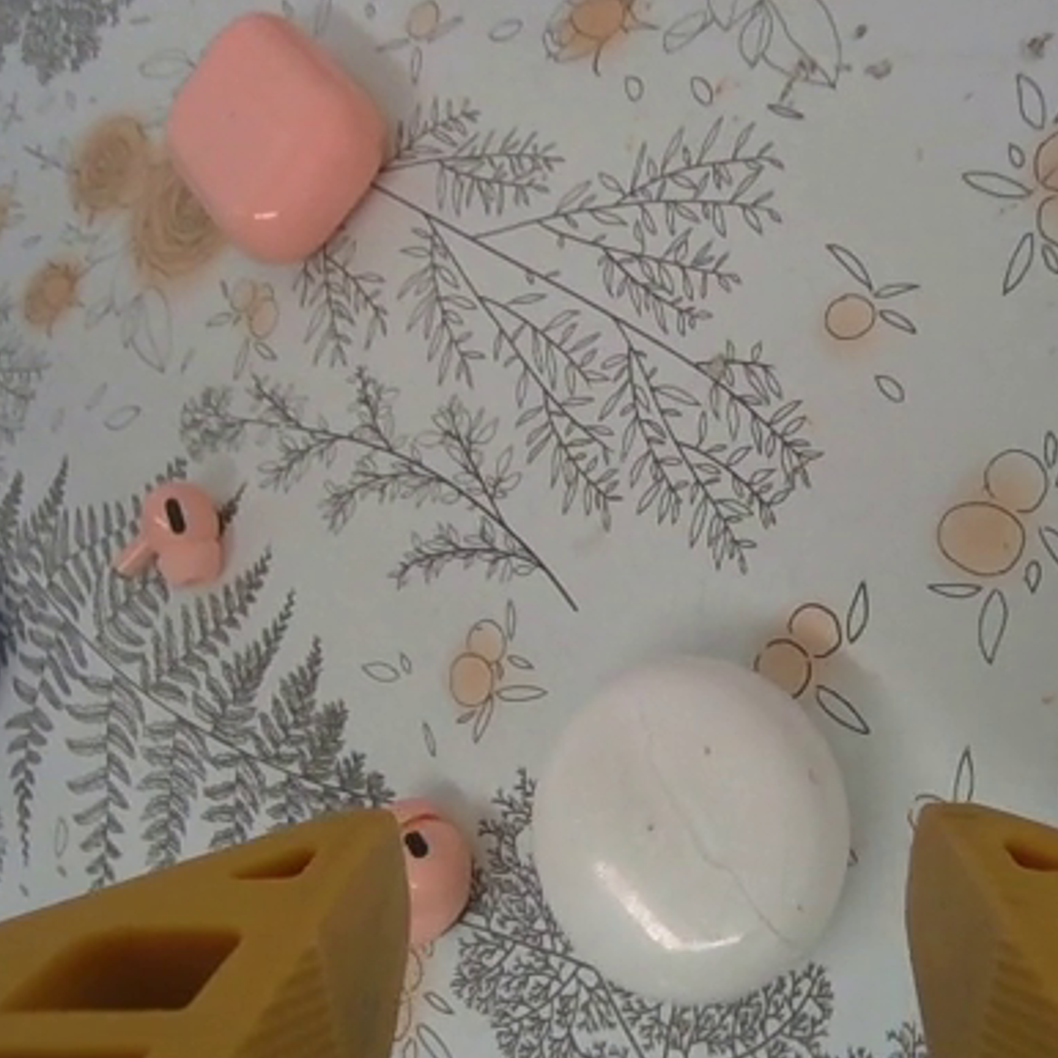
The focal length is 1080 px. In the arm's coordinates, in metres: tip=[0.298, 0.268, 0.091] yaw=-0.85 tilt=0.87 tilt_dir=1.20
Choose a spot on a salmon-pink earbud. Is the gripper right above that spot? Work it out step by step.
Salmon-pink earbud: pixel (176, 519)
Going straight down, the gripper lands at: (907, 829)
Offset right in the image ≈ -0.149 m
Offset up in the image ≈ 0.062 m
Image right, in the arm's axes = (cos(yaw), sin(yaw)) = (cos(-0.85), sin(-0.85)) = (0.660, -0.751)
Image up, in the arm's axes = (-sin(yaw), cos(yaw)) = (0.751, 0.660)
Move = offset right · image right + offset up · image up = -0.149 · (0.660, -0.751) + 0.062 · (0.751, 0.660) = (-0.052, 0.153) m
Target = tip + move = (0.298, 0.268) + (-0.052, 0.153) = (0.246, 0.421) m
Length of the move = √((-0.052)² + 0.153²) = 0.162 m
Lined up (within 0.02 m)? 0.162 ≥ 0.02, so no
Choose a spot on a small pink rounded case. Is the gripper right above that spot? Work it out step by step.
Small pink rounded case: pixel (275, 135)
Going straight down, the gripper lands at: (907, 829)
Offset right in the image ≈ -0.119 m
Offset up in the image ≈ 0.140 m
Image right, in the arm's axes = (cos(yaw), sin(yaw)) = (cos(-0.85), sin(-0.85)) = (0.660, -0.751)
Image up, in the arm's axes = (-sin(yaw), cos(yaw)) = (0.751, 0.660)
Move = offset right · image right + offset up · image up = -0.119 · (0.660, -0.751) + 0.140 · (0.751, 0.660) = (0.027, 0.182) m
Target = tip + move = (0.298, 0.268) + (0.027, 0.182) = (0.325, 0.450) m
Length of the move = √(0.027² + 0.182²) = 0.184 m
Lined up (within 0.02 m)? 0.184 ≥ 0.02, so no
